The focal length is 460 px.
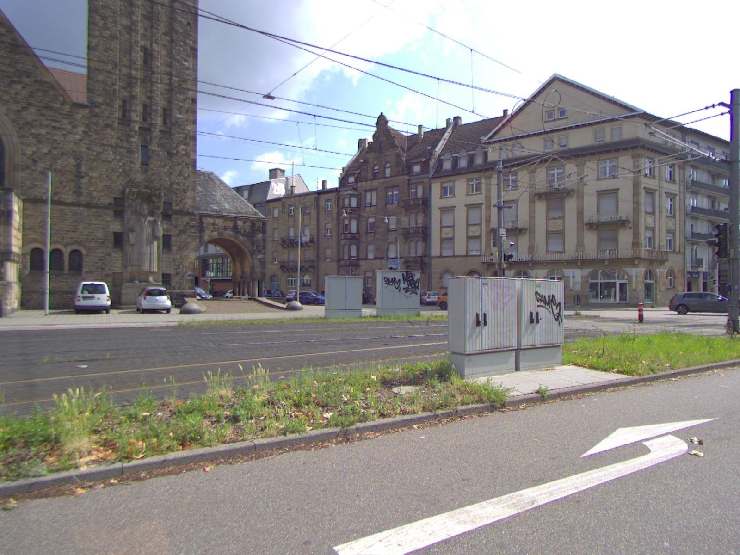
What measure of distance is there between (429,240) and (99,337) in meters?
49.3

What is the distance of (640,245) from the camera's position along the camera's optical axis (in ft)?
150

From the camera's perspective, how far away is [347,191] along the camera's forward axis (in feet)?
212

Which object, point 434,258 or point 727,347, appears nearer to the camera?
point 727,347

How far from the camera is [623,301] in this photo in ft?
150

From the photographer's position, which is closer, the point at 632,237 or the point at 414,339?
the point at 414,339

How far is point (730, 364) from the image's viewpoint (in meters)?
8.17

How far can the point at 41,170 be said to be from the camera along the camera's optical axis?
29.3m

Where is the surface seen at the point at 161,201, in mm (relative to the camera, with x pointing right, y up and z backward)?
(-17467, 6061, -38144)

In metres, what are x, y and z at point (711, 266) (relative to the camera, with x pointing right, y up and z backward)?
(40.57, 1.25, -54.16)

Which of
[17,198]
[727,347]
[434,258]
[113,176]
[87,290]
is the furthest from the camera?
[434,258]

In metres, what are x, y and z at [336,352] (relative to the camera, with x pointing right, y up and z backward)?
(-0.65, -1.40, -8.82)

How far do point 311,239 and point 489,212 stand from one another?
89.9 feet

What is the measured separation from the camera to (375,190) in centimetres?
6296

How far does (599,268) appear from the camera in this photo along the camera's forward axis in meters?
47.1

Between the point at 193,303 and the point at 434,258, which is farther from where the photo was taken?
the point at 434,258

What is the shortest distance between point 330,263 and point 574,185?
34.1m

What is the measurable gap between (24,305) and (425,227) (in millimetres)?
42090

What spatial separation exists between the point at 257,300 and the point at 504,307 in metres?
29.4

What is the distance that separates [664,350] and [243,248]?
32.5 meters

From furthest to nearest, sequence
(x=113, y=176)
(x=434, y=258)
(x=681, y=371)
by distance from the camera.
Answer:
(x=434, y=258) > (x=113, y=176) > (x=681, y=371)

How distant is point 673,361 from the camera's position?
7705mm

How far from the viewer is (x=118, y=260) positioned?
31.5 meters
